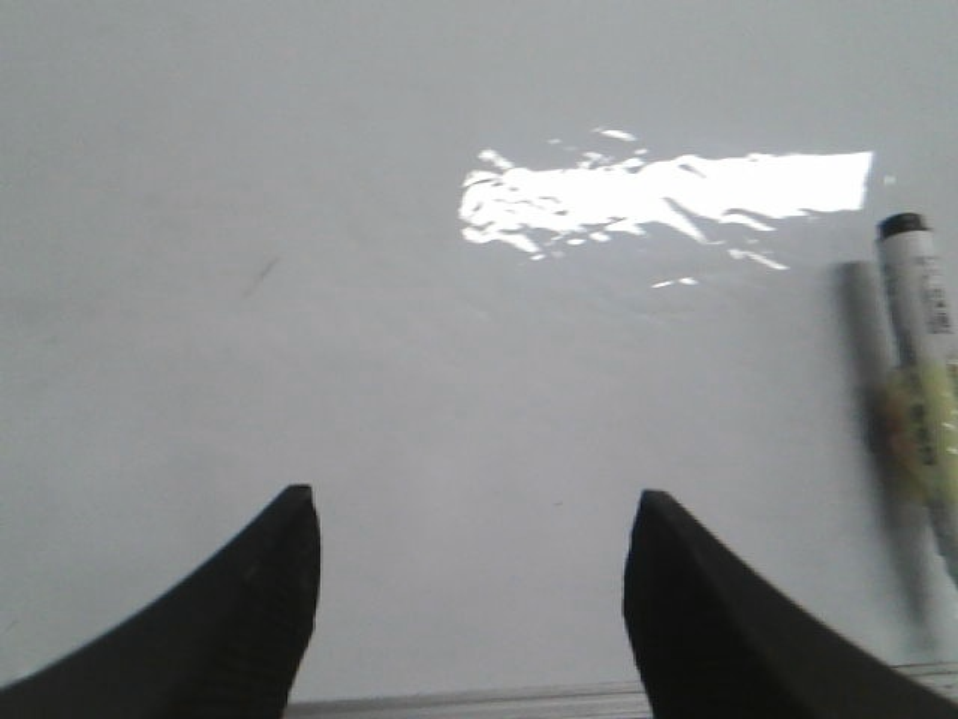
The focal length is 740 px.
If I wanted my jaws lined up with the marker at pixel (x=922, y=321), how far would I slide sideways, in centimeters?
right: 13.8cm
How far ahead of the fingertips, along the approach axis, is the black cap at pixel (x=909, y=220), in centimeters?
~13.8cm
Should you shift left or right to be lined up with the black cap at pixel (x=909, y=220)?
right
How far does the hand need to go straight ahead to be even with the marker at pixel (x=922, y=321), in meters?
~0.117m
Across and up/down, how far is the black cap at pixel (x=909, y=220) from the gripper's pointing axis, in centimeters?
right: 14.1cm, up: 2.0cm
